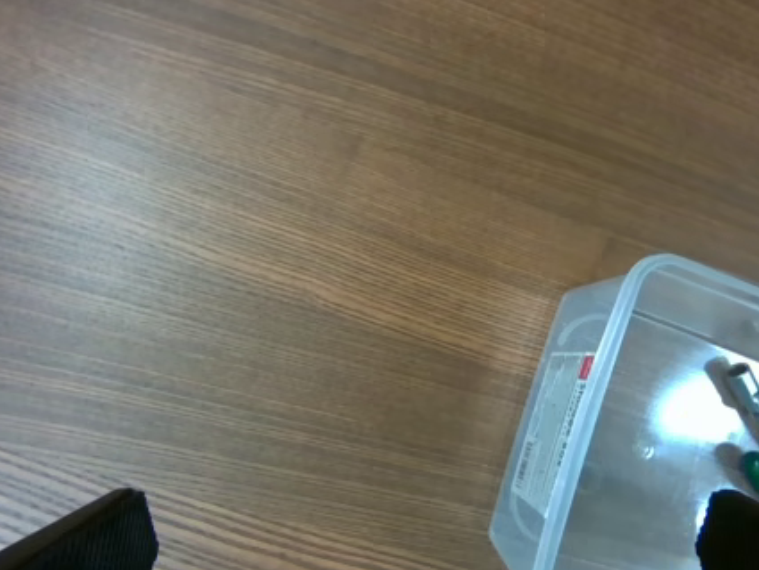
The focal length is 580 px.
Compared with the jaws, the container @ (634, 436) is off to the right.
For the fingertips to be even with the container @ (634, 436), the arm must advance 226 millimetres.
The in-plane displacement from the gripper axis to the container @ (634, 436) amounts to 129 millimetres right and 160 millimetres down.
